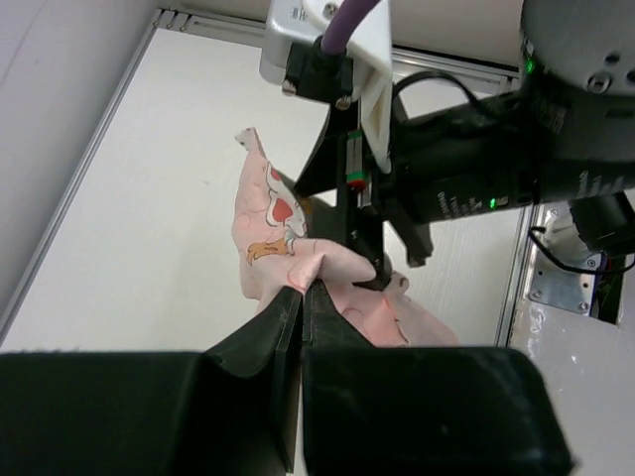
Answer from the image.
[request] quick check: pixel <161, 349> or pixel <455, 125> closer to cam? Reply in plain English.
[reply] Comparing pixel <161, 349> and pixel <455, 125>, the smaller distance from the camera belongs to pixel <455, 125>.
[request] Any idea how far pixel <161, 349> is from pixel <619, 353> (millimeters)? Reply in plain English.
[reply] The real-world distance between pixel <161, 349> and pixel <619, 353> is approximately 636 mm.
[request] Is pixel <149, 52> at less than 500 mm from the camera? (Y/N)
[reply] N
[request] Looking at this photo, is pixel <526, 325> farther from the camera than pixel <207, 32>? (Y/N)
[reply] N
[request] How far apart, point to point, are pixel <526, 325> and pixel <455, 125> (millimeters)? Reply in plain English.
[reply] Straight-line distance, pixel <526, 325> to pixel <455, 125>: 438 mm.
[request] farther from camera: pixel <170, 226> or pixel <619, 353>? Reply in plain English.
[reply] Of pixel <170, 226> and pixel <619, 353>, the one sitting further away is pixel <170, 226>.
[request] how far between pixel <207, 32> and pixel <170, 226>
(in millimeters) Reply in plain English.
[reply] Going straight from pixel <207, 32> to pixel <170, 226> covers 405 mm.
